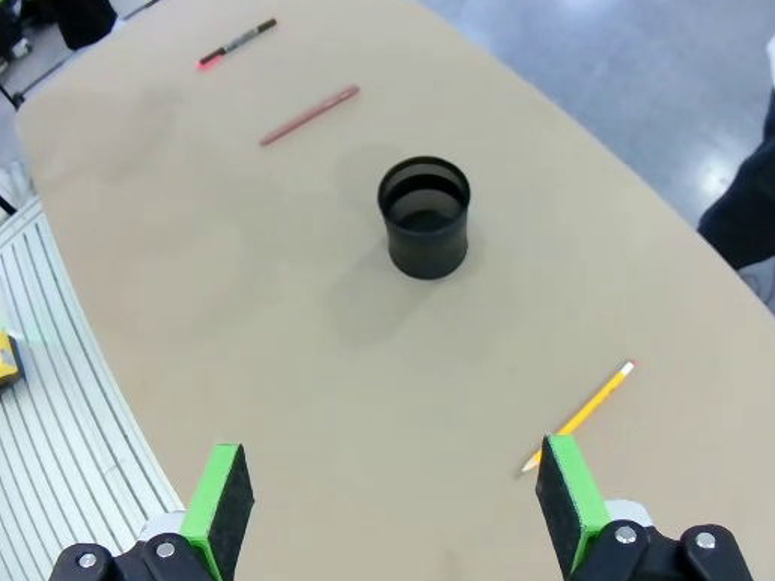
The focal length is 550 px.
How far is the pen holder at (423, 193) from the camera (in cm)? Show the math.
Actual size ≈ 12.0 cm
Edge pixels: (424, 157), (424, 279)
Size in pixels = 279 - 157 = 122 px
Distance from the camera = focal length * actual size / size in pixels = 550 * 12.0 / 122 = 54.1 cm
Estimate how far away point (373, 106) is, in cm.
64.4
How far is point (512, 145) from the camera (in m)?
0.602
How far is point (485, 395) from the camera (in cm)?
50.2
